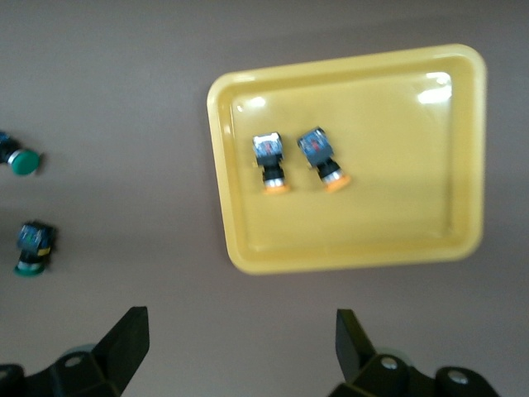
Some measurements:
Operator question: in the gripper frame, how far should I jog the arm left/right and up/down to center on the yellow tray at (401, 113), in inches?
7.4 inches to the right / 5.6 inches up

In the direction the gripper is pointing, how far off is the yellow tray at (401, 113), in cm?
26.6 centimetres

